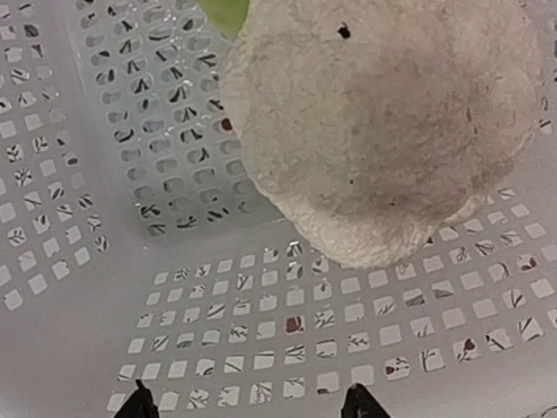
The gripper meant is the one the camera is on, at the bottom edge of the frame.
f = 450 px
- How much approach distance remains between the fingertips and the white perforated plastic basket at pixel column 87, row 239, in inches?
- 4 in.
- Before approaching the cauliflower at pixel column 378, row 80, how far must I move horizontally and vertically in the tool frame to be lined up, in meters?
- Right by 0.03 m and up by 0.06 m.
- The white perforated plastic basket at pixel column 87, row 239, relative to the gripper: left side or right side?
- Left.
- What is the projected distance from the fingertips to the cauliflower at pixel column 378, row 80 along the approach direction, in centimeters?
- 4 cm.
